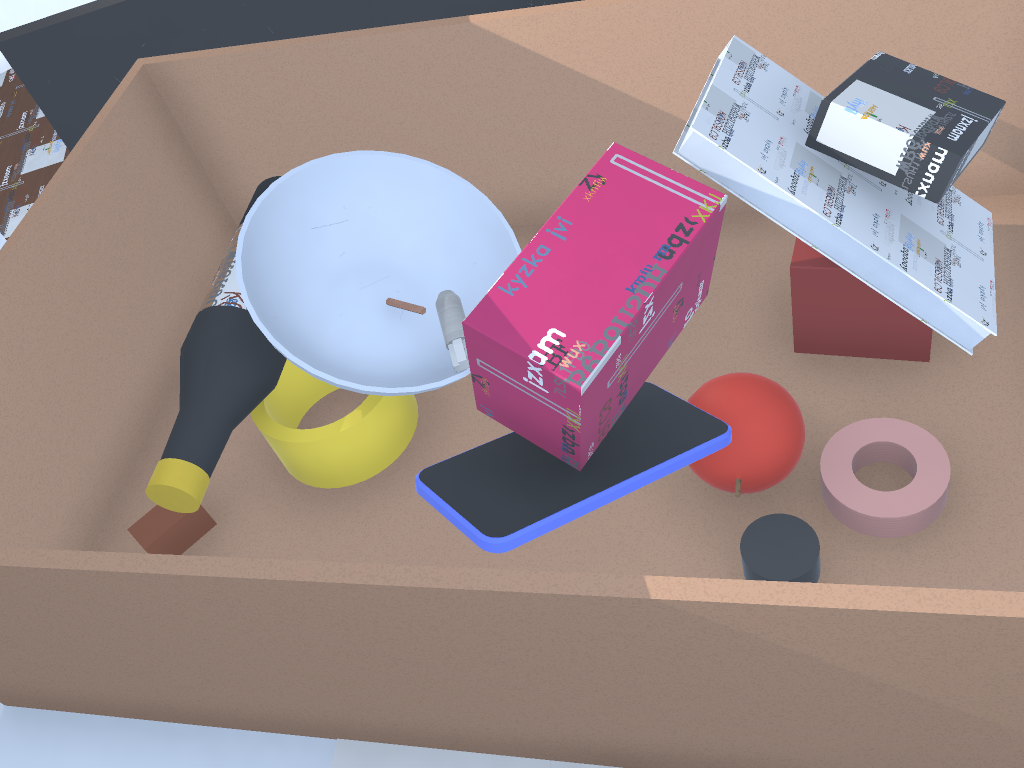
| range the box seen at (593, 303) to the plug seen at (453, 327) | 0.140 m |
| the box seen at (593, 303) actual length | 0.142 m |
| nearer to lens (the cylinder / the box seen at (593, 303)) | the box |
| the plug camera distance | 0.549 m |
